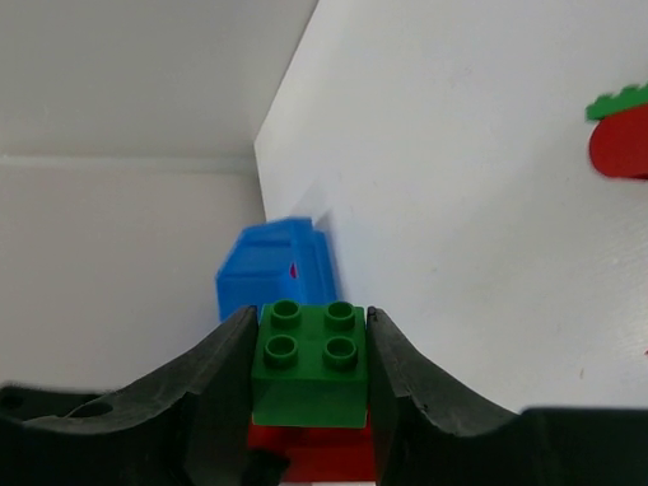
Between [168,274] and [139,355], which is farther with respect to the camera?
[168,274]

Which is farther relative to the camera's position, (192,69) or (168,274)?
(168,274)

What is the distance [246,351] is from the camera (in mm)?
125

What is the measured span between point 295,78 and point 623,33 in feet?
1.85

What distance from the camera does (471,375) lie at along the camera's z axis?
17.32 inches

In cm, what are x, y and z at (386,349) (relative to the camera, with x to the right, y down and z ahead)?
(1.4, 2.3, 10.9)

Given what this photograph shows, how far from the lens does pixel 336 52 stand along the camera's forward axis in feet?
2.21

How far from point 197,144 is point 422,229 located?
610mm

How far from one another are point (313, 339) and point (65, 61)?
0.76 metres

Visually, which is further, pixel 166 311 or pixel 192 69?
pixel 166 311

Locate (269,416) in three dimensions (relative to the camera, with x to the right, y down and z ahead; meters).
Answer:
(-0.015, 0.047, 0.133)

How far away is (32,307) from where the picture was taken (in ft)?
2.60

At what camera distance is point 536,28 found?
0.38 m

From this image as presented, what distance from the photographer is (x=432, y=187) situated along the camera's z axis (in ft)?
1.61

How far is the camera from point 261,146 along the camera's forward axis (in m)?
0.97

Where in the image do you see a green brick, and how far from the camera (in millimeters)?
(309,383), 127 millimeters

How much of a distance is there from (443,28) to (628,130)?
0.811ft

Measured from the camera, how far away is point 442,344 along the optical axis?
0.48 metres
